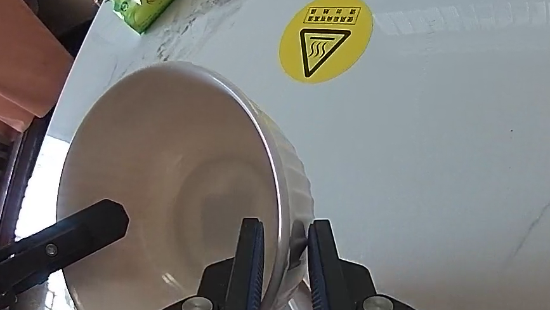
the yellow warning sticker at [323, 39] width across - 96mm
